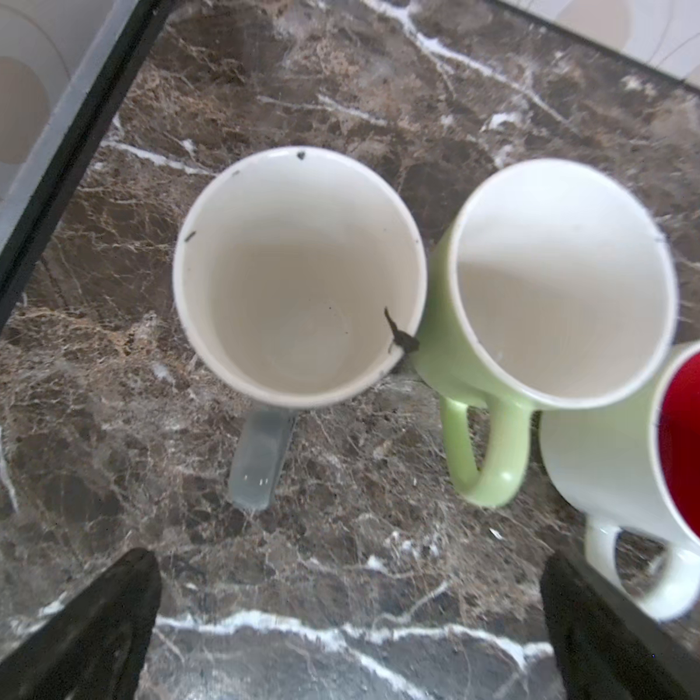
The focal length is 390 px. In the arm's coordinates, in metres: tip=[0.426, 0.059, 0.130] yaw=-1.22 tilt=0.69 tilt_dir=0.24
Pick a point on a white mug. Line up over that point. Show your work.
White mug: at (294, 207)
Spot straight below the gripper: (325, 504)
Gap right in the image: about -0.016 m
Gap up in the image: about 0.110 m
Image right, in the arm's axes = (cos(yaw), sin(yaw)) = (cos(-1.22), sin(-1.22)) = (0.344, -0.939)
Image up, in the arm's axes = (-sin(yaw), cos(yaw)) = (0.939, 0.344)
Move = gap right * image right + gap up * image up = -0.016 * (0.344, -0.939) + 0.110 * (0.939, 0.344) = (0.098, 0.053) m
Target = tip + move = (0.426, 0.059) + (0.098, 0.053) = (0.524, 0.112) m
Distance to move = sqrt(0.098^2 + 0.053^2) = 0.111 m
Already lined up (within 0.02 m)? 0.111 >= 0.02, so no
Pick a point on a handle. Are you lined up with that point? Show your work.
Handle: at (667, 601)
Spot straight below the gripper: (325, 504)
Gap right in the image: about 0.139 m
Gap up in the image: about -0.030 m
Image right, in the arm's axes = (cos(yaw), sin(yaw)) = (cos(-1.22), sin(-1.22)) = (0.344, -0.939)
Image up, in the arm's axes = (-sin(yaw), cos(yaw)) = (0.939, 0.344)
Move = gap right * image right + gap up * image up = 0.139 * (0.344, -0.939) + (-0.030) * (0.939, 0.344) = (0.020, -0.141) m
Target = tip + move = (0.426, 0.059) + (0.020, -0.141) = (0.446, -0.082) m
Distance to move = sqrt(0.020^2 + (-0.141)^2) = 0.142 m
Lined up (within 0.02 m)? 0.142 >= 0.02, so no
